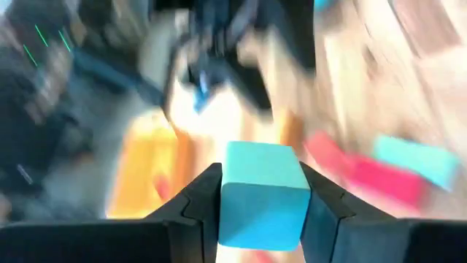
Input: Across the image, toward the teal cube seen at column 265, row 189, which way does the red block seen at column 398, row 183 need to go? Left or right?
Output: left
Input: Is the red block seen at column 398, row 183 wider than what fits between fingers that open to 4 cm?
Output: no
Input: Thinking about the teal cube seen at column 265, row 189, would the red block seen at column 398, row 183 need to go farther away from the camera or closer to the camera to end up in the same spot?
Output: closer
